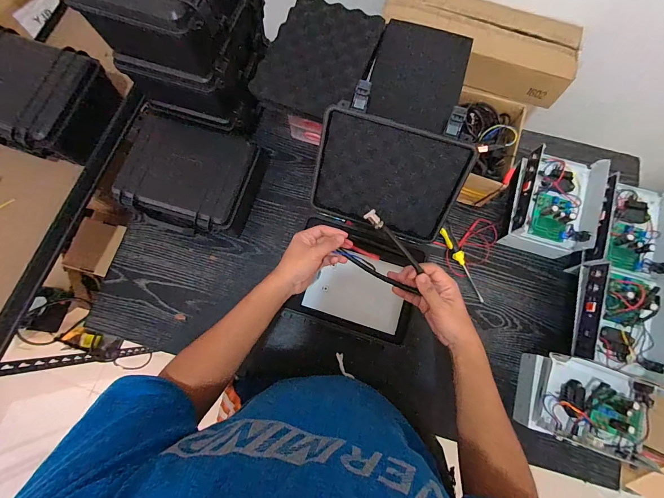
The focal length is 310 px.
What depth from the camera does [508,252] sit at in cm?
74.4

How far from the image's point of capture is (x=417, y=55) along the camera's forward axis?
2.177 ft

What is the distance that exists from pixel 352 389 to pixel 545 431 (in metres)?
0.395

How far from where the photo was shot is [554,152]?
0.840 m

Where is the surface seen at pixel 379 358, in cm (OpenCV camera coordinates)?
(9.6, 22.5, 64.3)

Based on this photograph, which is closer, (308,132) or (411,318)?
(411,318)

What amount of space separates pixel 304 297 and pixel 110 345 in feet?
2.364

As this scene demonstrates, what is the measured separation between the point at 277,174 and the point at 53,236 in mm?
507

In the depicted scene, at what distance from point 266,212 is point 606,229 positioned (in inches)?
29.50

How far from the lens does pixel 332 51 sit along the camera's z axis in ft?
2.088

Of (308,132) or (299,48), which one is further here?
(308,132)

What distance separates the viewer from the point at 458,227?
0.768m

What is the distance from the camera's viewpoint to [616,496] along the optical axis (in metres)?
1.293

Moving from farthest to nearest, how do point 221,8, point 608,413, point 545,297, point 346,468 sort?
1. point 545,297
2. point 608,413
3. point 221,8
4. point 346,468

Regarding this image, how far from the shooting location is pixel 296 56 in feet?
2.051

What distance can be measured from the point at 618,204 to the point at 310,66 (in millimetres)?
722

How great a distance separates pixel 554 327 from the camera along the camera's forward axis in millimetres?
722

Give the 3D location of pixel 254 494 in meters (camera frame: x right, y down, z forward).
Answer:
(-0.061, 0.195, 0.248)

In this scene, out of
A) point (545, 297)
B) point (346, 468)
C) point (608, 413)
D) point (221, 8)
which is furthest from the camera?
point (545, 297)

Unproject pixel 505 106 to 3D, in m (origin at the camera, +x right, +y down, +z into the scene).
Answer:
(0.398, -0.327, 0.718)

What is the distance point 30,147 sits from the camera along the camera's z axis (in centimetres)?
63.5

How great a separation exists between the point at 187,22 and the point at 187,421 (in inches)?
23.16

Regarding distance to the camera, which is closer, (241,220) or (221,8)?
(221,8)
